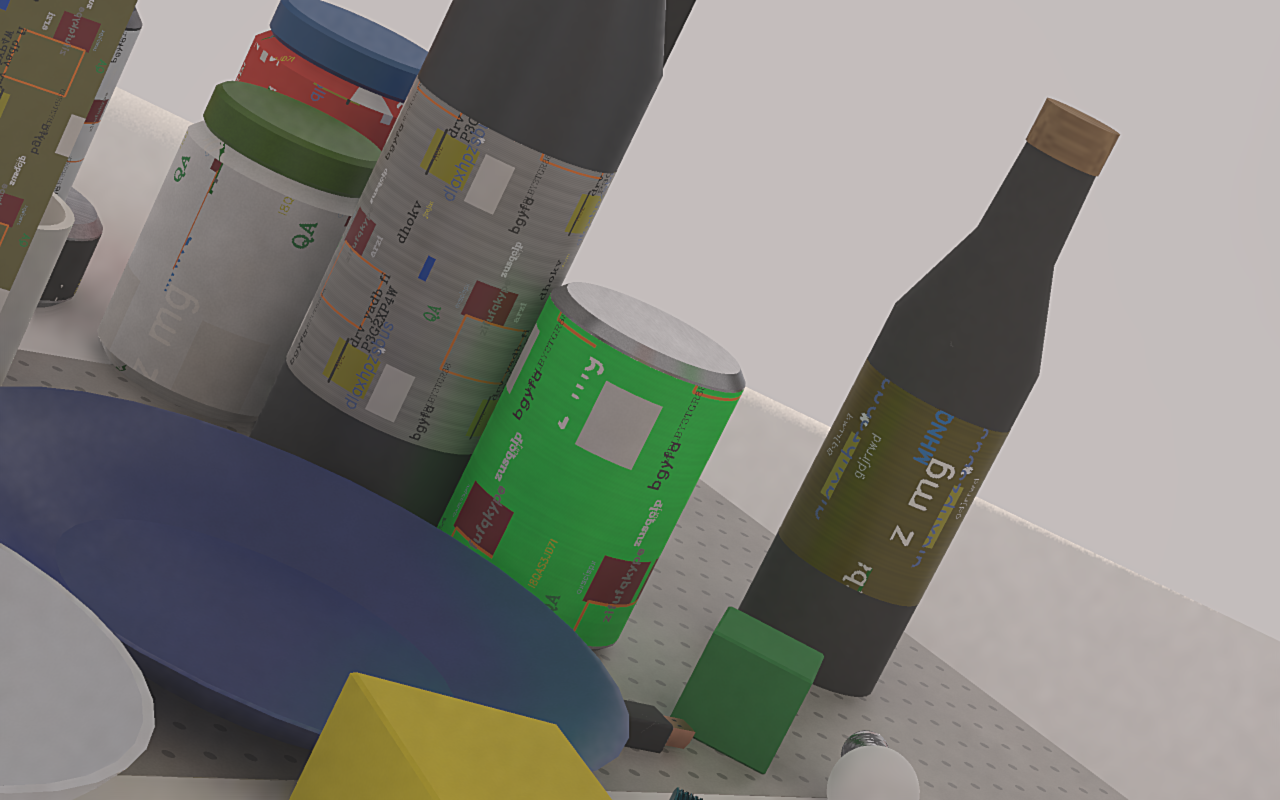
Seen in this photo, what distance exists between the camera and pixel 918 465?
44.30 inches

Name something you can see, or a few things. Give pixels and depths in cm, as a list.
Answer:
- can (594, 453): 102.3 cm
- bulb (871, 771): 100.0 cm

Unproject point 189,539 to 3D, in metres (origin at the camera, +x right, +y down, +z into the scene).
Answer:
(-0.142, 0.044, 0.970)

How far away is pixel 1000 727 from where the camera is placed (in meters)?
1.208

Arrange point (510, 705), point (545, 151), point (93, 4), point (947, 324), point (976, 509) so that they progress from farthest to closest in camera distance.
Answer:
point (976, 509)
point (947, 324)
point (545, 151)
point (510, 705)
point (93, 4)

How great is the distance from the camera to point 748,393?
1.557m

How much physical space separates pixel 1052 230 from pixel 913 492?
0.108 m

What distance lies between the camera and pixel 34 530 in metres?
0.908

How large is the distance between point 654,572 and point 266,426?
0.623 ft

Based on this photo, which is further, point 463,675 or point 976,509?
point 976,509

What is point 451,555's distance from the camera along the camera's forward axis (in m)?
1.018

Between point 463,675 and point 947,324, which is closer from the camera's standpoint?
point 463,675

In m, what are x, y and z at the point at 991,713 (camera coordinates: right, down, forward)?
(0.140, 0.125, 1.221)

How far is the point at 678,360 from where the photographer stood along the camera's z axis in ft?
3.349

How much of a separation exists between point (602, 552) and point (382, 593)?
8.2 cm

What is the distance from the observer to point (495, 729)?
79.7 cm

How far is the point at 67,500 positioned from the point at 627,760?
0.195m

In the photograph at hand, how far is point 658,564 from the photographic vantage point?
1.199m
